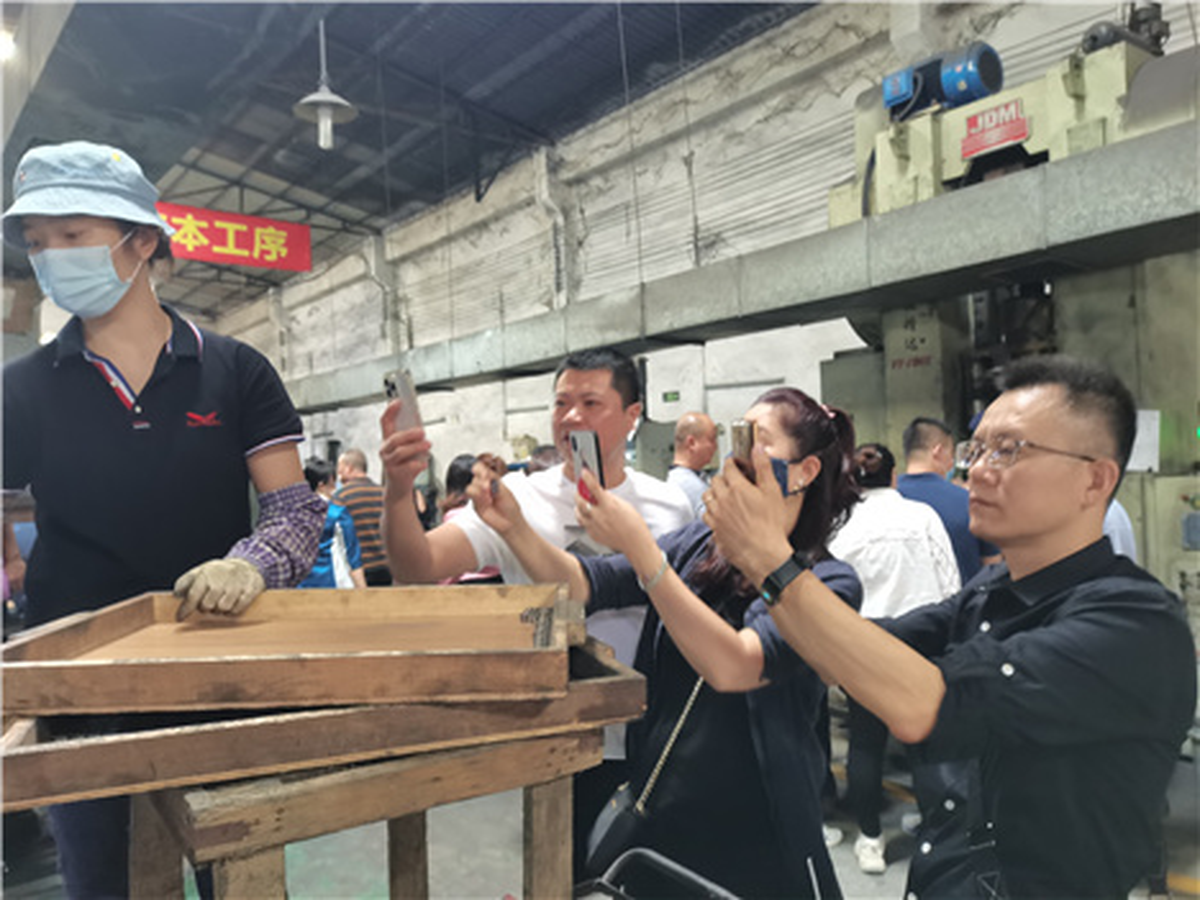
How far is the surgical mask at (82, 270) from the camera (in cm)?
131.0
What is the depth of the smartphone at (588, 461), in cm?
147.0
